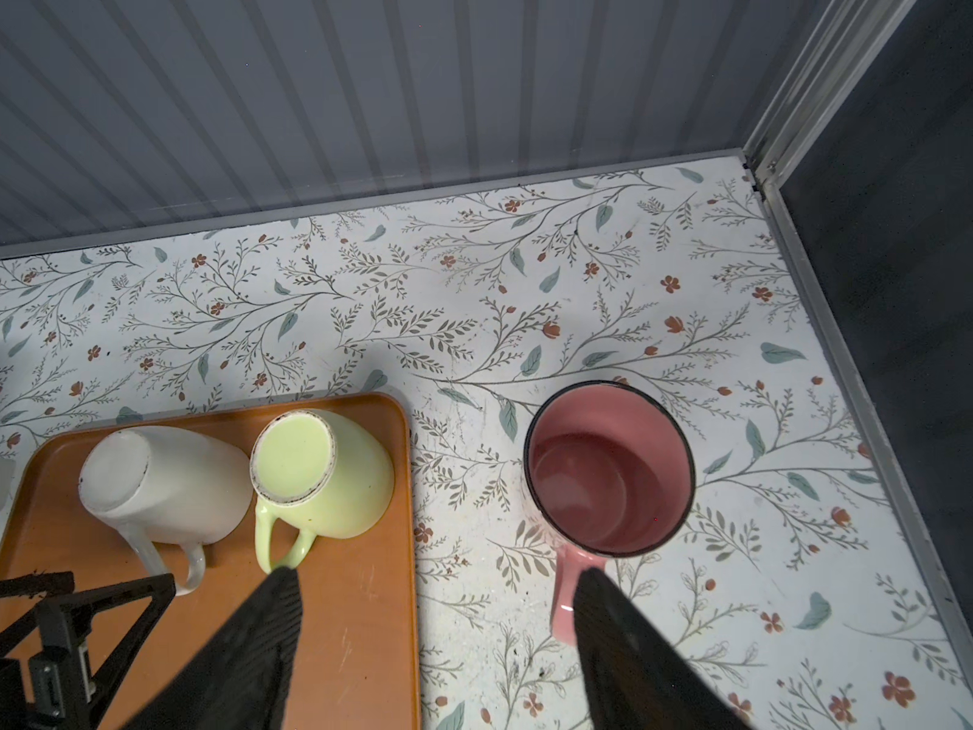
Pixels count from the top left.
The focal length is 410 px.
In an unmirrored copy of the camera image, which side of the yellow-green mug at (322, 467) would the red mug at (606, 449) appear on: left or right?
Right

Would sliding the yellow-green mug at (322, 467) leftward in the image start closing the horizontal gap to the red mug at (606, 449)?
No

